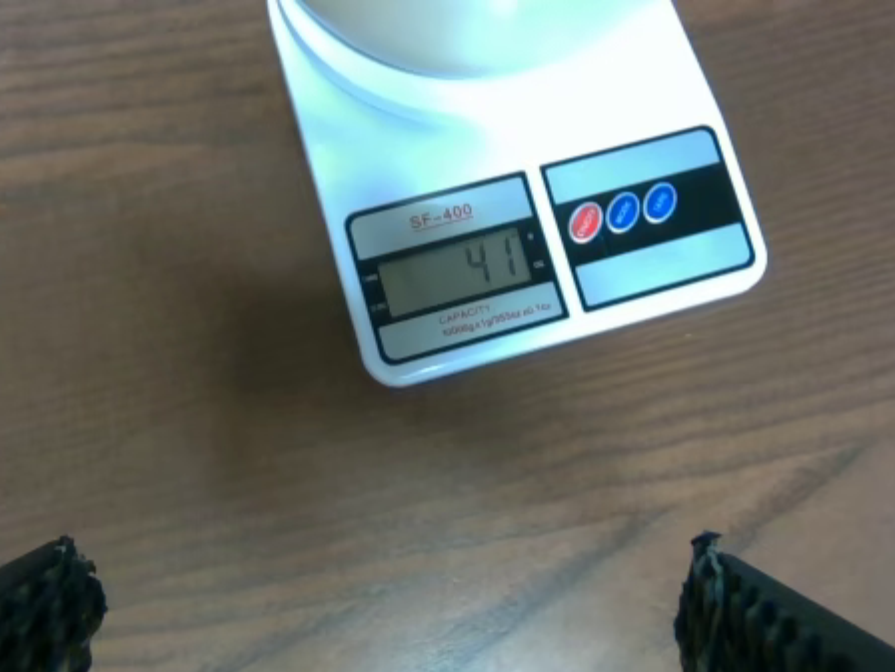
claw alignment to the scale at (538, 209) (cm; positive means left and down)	(-5.2, -1.9)
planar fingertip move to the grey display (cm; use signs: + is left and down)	(-2.3, -0.1)
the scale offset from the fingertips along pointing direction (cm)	16.0
